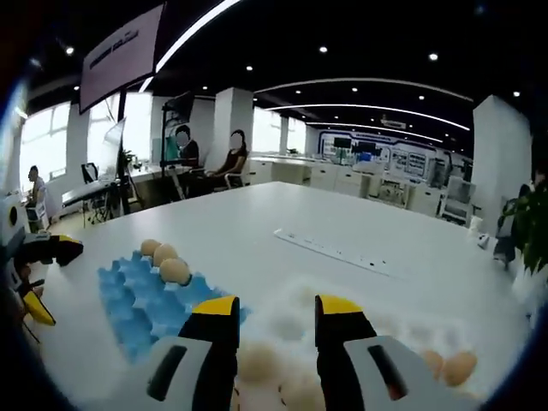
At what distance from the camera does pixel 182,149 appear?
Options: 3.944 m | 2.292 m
2.292 m
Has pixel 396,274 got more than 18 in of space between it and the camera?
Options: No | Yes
No
